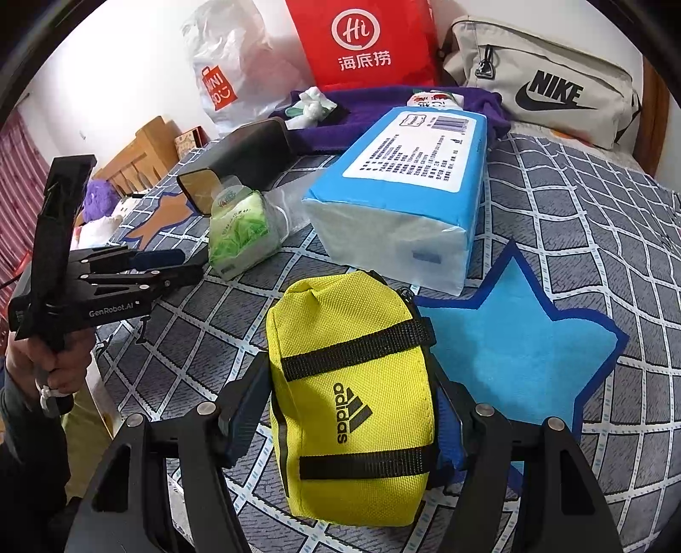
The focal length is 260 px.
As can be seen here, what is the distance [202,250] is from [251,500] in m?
0.214

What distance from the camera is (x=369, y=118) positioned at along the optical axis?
0.330m

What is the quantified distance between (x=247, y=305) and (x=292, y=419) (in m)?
0.100

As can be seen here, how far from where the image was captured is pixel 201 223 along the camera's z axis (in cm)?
25.8

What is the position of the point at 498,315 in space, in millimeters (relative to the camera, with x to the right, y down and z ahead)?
(83, 14, 125)

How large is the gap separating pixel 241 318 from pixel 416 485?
142 mm

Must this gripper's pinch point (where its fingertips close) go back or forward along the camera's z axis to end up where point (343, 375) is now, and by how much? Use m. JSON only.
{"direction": "back", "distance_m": 0.031}

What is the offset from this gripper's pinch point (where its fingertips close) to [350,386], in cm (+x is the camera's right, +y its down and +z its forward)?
(0.0, 0.0, -3.4)

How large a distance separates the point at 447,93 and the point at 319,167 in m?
0.202

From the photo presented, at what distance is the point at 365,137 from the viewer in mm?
162

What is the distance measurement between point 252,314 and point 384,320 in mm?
98

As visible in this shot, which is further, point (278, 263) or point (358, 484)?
point (278, 263)

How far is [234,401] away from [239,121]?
0.563m

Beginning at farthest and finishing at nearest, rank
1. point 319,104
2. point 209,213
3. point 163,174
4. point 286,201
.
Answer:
point 163,174 > point 319,104 > point 209,213 > point 286,201

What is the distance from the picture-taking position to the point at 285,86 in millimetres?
383

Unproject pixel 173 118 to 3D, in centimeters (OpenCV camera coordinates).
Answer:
(-65.9, -65.3, 67.7)

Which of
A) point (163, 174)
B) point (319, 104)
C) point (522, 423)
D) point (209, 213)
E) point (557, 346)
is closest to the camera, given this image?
point (522, 423)

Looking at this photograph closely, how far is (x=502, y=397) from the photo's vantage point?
0.099m

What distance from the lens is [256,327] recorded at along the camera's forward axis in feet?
0.516

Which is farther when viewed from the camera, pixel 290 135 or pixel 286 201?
pixel 290 135

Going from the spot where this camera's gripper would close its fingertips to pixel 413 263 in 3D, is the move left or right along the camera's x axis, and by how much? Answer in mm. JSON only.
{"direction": "right", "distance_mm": 35}

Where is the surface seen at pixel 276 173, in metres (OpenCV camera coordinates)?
(-0.080, -0.134, 0.274)

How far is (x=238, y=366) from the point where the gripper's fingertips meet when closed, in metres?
0.069

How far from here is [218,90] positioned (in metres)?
0.358

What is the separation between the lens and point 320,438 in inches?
3.45

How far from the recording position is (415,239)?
0.396ft
